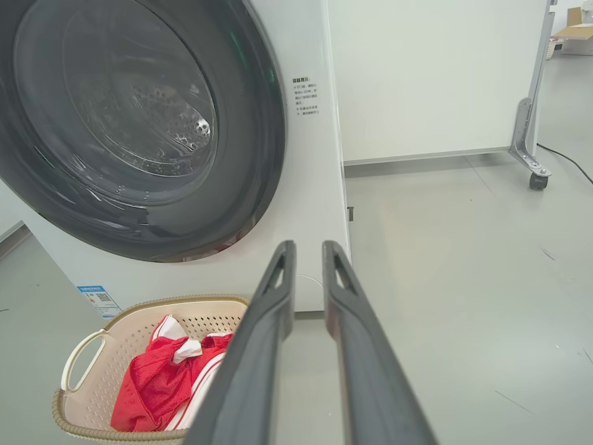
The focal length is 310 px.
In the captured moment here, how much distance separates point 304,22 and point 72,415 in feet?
1.855

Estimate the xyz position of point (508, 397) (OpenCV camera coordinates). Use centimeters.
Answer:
(32.6, 26.8, 43.5)

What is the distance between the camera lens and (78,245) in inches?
21.03

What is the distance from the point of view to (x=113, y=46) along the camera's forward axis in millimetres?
386

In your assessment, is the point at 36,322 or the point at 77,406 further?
the point at 36,322

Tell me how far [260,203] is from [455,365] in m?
0.422

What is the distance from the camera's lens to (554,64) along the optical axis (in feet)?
6.641

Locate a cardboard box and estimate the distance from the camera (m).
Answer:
(584, 33), 2.137 m

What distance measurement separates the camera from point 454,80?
0.875 metres

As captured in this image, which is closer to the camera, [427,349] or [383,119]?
[427,349]

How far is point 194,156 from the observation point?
18.39 inches

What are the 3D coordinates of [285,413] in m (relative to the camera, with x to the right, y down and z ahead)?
(-0.019, 0.309, 0.464)

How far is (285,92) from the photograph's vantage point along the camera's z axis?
0.377 m

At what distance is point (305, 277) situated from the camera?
0.540 meters

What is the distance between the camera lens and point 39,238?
54.0 cm

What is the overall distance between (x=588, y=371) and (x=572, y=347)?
0.046m

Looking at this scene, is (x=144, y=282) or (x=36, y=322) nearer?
(x=144, y=282)

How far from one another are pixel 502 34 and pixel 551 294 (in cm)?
66.7

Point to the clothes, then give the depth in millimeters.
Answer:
(162, 384), 428 millimeters
